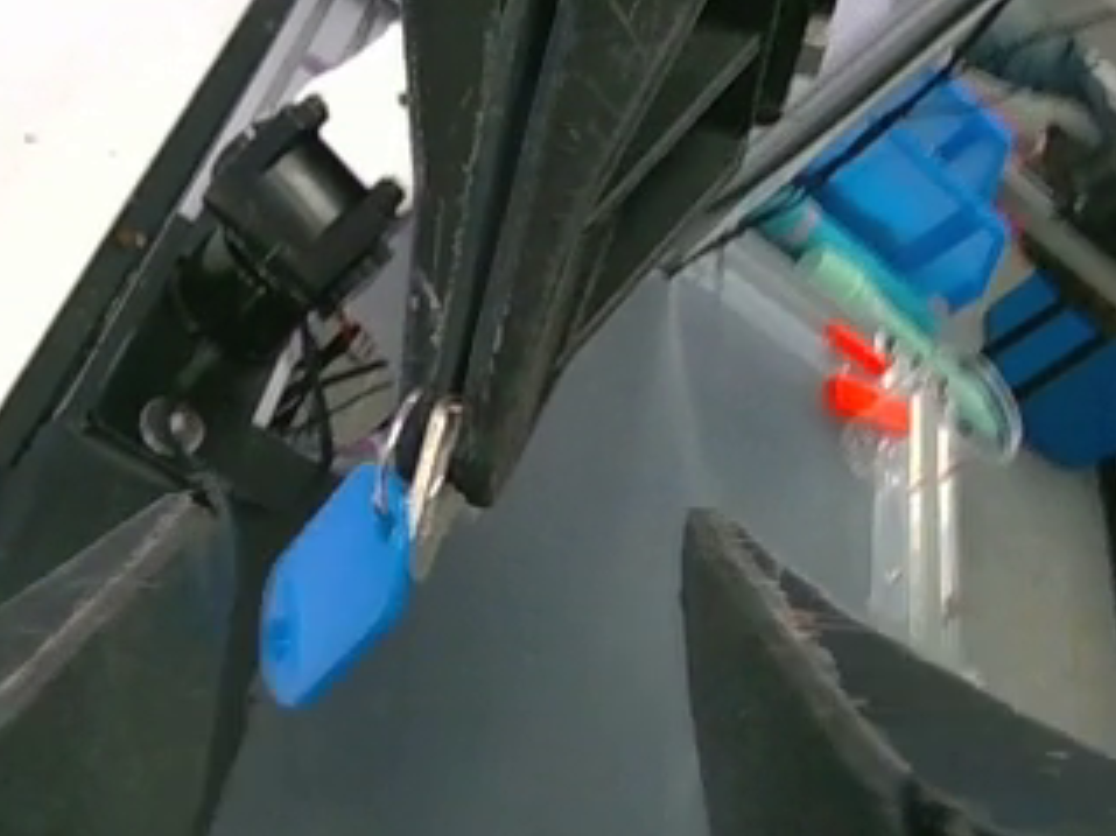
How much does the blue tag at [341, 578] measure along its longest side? Approx. 2.7cm
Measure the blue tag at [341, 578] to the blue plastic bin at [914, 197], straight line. Approx. 101.2cm
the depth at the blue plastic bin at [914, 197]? Approx. 109.9cm
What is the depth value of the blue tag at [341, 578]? Approx. 16.5cm
